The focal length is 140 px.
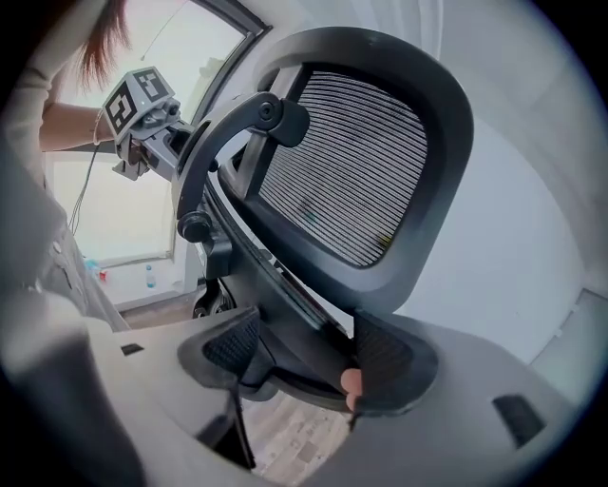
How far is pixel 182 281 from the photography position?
773mm

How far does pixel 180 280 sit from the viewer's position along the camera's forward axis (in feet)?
2.563

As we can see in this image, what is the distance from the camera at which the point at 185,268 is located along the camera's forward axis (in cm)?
73.5

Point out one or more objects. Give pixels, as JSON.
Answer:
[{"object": "headrest", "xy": [360, 161]}]

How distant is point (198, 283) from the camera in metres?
0.906
